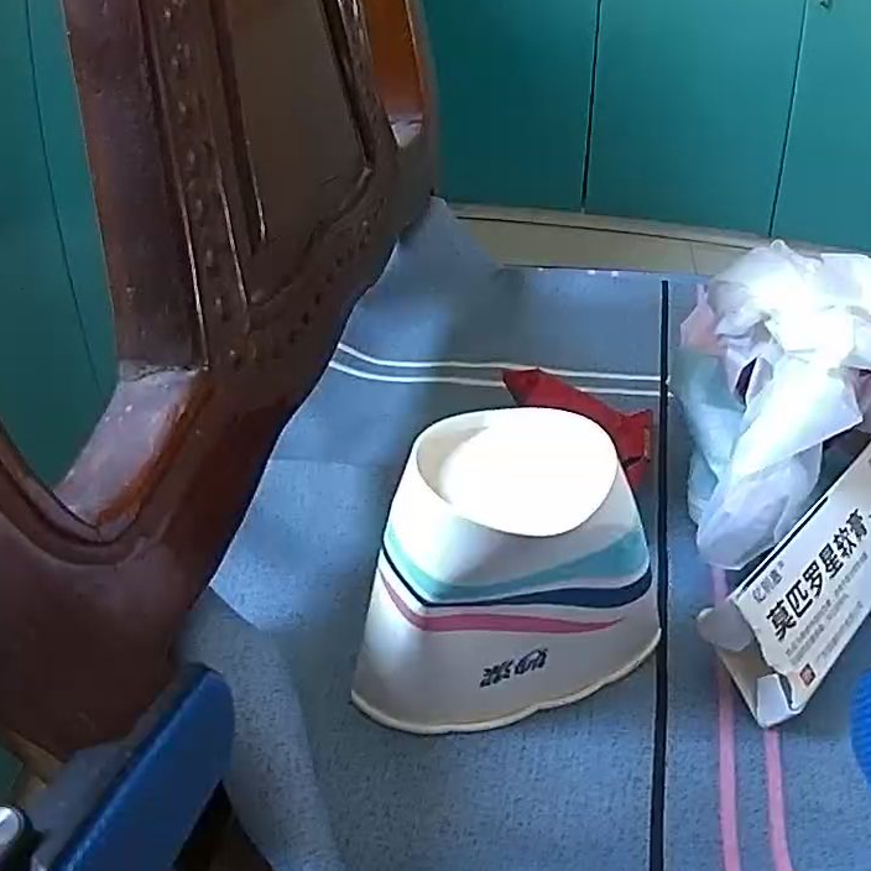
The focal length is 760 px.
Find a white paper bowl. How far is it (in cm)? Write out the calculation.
Location: (510, 596)
Edges: (375, 575), (649, 561)
Size in the image = sqrt((649 - 375)**2 + (575 - 561)**2) = 274 px
Actual size ~ 7.2 cm
Depth = focal length * actual size / size in the image = 760 * 7.2 / 274 = 20.0 cm
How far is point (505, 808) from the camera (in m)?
0.193
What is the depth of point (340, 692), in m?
0.218
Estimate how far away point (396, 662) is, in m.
0.195
